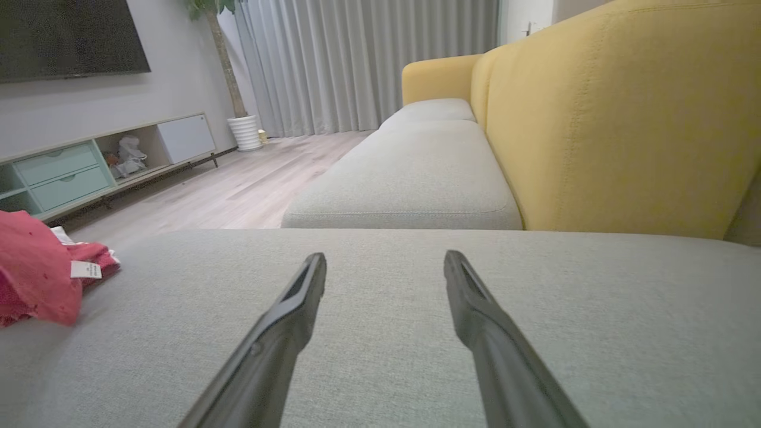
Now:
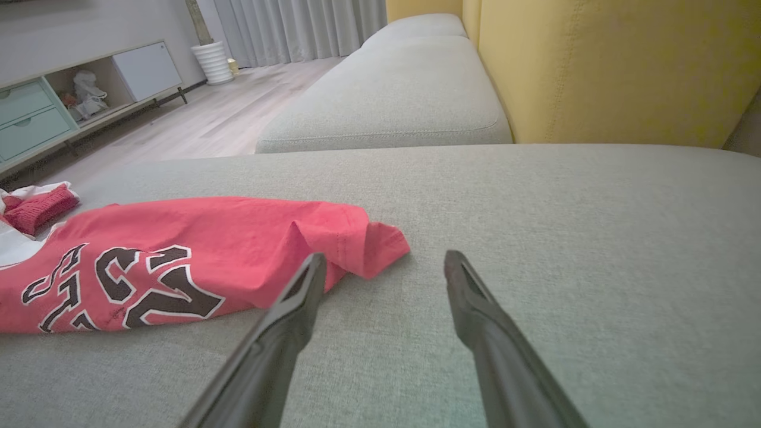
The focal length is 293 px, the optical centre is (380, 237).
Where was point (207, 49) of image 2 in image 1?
[241, 121]
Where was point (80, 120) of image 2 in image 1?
[119, 178]
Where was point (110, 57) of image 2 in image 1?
[155, 125]
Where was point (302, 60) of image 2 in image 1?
[325, 133]
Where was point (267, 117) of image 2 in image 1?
[290, 183]
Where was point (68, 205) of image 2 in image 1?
[109, 270]
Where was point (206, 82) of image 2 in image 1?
[236, 148]
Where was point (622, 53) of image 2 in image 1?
[619, 155]
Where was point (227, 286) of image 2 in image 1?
hidden
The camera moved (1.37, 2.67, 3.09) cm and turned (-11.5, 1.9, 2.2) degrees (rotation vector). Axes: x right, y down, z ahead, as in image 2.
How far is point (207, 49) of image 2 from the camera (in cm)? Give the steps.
In image 1: (241, 121)
Lens distortion: small
With the camera's turn undone = (241, 121) rotated by (11.5, -1.9, -2.2) degrees = (207, 50)
Parallax in y = 50 - 49 = 1 px, too small to triangulate
Depth by eye: about 287.7 cm
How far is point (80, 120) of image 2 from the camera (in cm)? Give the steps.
In image 1: (119, 178)
Lens distortion: too large to triangulate
Depth by eye: about 189.9 cm
